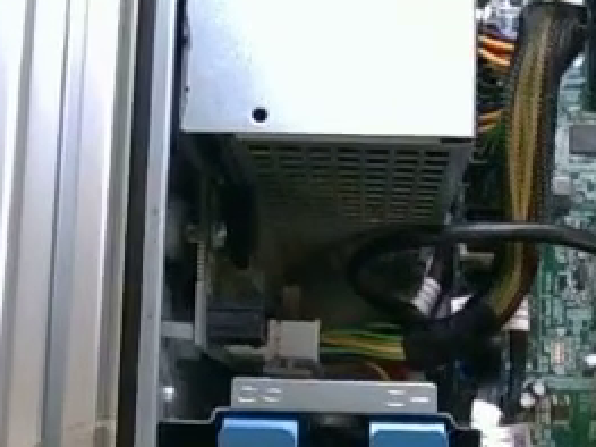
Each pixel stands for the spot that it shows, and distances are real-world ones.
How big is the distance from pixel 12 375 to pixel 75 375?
0.085 ft

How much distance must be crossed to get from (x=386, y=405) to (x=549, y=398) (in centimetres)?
15.4

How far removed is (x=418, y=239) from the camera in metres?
0.262

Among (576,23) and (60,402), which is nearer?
(576,23)

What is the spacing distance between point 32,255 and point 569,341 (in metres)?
0.219

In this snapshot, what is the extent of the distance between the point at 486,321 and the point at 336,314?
8.1 centimetres

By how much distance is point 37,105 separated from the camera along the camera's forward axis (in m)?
0.392

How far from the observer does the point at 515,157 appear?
261 millimetres

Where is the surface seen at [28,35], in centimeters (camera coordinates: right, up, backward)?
(-11.3, 7.8, -40.0)

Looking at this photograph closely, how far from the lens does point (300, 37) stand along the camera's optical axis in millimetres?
202

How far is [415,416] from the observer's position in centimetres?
19.1

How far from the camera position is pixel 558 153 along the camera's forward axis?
345 mm

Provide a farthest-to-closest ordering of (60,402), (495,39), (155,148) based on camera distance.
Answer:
(60,402)
(495,39)
(155,148)

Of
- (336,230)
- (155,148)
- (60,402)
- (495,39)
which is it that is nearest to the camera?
(155,148)

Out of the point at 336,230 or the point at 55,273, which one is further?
the point at 55,273

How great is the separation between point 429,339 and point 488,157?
0.085 metres

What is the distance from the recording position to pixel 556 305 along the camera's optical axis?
33.0 centimetres

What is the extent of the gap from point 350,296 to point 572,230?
97mm

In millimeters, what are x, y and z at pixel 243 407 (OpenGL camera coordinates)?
(-12, -40, -191)

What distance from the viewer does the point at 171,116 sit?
0.197m

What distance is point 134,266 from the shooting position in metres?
0.188

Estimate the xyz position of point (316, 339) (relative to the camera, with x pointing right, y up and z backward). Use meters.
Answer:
(0.005, -0.033, -0.251)

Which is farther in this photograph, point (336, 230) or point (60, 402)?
point (60, 402)
